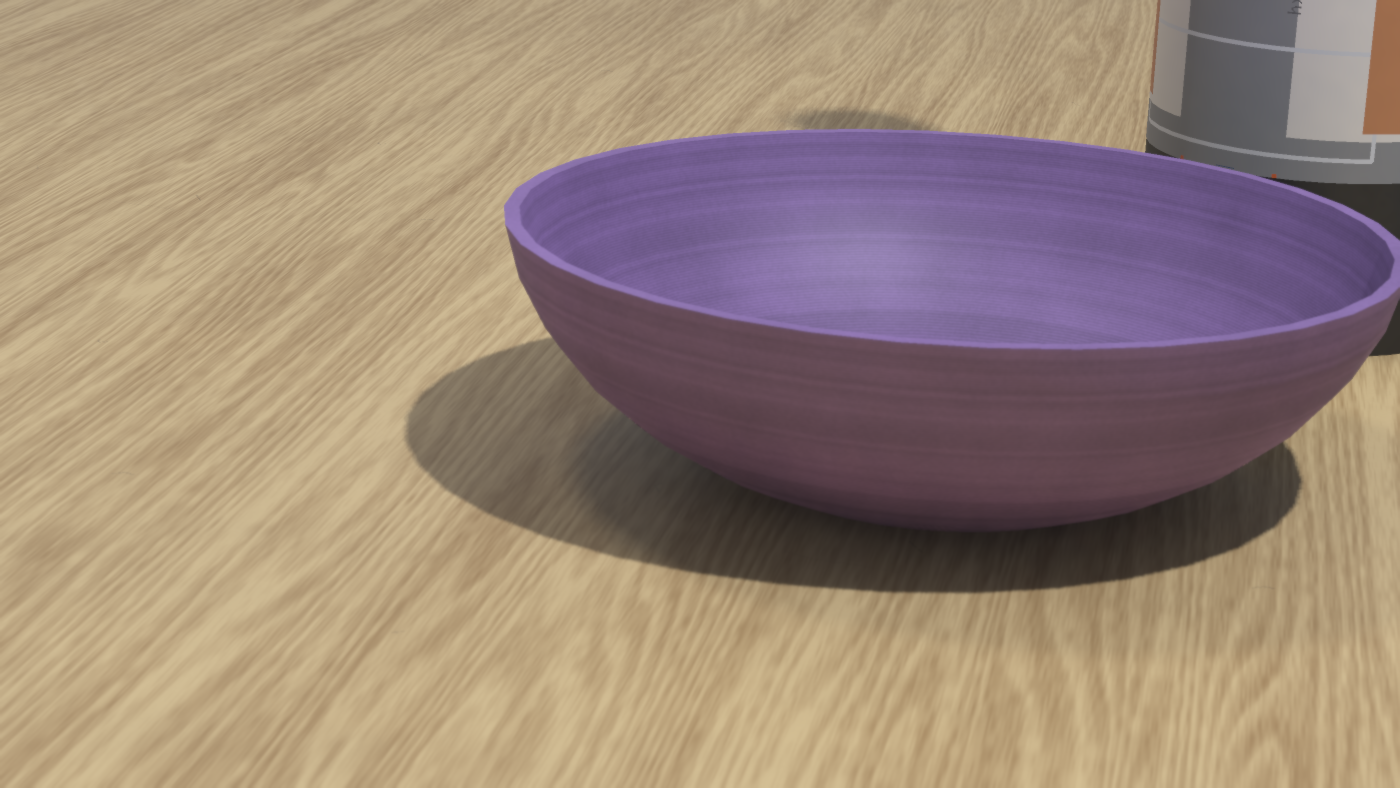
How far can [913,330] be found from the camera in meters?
0.647

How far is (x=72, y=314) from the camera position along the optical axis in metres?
0.676

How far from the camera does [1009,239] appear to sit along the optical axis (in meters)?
0.656

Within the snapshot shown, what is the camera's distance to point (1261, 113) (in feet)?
2.205

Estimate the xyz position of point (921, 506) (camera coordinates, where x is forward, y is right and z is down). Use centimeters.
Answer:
(53.3, 3.9, 2.0)

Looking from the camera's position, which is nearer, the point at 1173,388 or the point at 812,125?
the point at 1173,388

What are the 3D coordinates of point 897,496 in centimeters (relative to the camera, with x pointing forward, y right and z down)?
(53.0, 3.5, 1.8)

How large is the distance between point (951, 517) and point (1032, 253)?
0.130 meters

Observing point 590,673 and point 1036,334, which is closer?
point 590,673

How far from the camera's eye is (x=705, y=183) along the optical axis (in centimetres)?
64.6

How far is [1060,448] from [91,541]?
6.75 inches

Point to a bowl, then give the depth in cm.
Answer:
(951, 277), 65.4 cm

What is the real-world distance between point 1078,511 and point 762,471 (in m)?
0.057

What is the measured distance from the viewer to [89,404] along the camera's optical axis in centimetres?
61.3

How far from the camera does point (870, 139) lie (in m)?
0.660

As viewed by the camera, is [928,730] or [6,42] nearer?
[928,730]

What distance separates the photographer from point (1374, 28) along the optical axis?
2.171 feet

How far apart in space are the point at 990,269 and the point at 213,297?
179 millimetres
